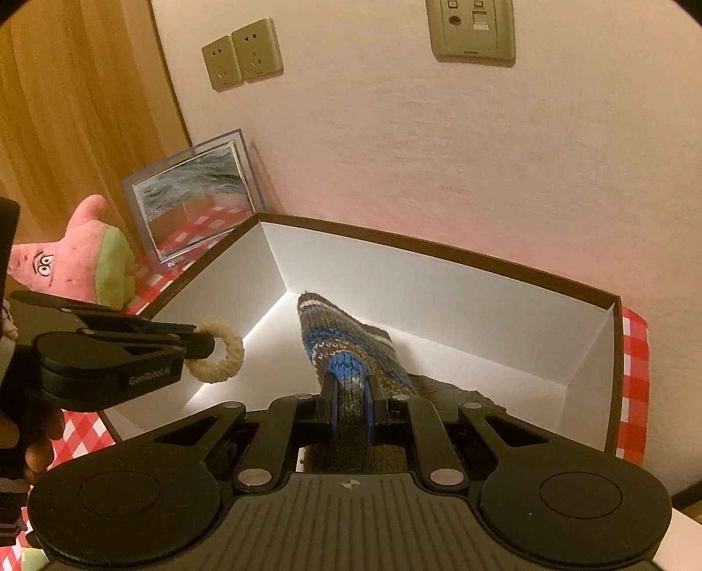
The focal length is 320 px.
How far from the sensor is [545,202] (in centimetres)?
29.4

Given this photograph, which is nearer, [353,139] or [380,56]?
[380,56]

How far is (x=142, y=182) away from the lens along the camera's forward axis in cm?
42.3

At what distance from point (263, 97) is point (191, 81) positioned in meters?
0.193

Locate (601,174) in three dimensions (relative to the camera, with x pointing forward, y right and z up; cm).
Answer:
(23.3, 24.7, 12.7)

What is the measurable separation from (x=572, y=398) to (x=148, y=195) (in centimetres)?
60.4

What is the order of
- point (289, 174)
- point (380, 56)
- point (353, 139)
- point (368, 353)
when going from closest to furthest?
point (368, 353)
point (380, 56)
point (353, 139)
point (289, 174)

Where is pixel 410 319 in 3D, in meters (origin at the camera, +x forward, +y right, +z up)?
(0.307, 0.058, -0.016)

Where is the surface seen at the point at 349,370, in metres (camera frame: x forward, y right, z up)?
(0.135, 0.000, -0.028)

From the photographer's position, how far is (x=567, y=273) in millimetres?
328

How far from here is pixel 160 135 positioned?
49.8 centimetres

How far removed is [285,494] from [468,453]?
48 millimetres

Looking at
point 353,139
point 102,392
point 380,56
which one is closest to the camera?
point 102,392

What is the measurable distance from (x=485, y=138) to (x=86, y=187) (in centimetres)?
61.4

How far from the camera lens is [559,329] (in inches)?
8.41

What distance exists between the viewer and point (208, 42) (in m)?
0.365

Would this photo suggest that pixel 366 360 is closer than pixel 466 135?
Yes

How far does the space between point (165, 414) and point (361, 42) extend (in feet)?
1.474

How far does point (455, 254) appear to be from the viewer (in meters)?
0.231

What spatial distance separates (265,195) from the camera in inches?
21.71

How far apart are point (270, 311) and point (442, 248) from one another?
226 millimetres

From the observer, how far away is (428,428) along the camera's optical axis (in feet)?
0.248

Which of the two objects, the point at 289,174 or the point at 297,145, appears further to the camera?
the point at 289,174
